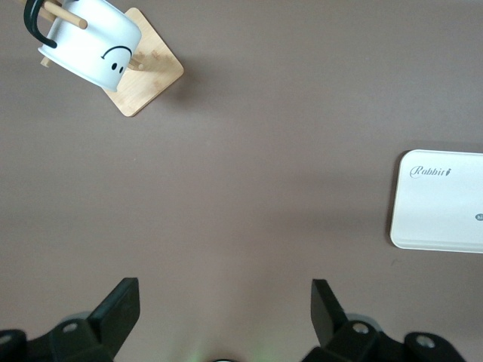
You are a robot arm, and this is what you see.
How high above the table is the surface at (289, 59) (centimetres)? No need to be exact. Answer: It's 0cm up.
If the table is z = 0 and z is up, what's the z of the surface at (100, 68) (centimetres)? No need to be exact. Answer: Its height is 28cm.
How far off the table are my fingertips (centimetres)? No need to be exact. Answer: I'd estimate 48cm.
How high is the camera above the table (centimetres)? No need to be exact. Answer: It's 64cm up.
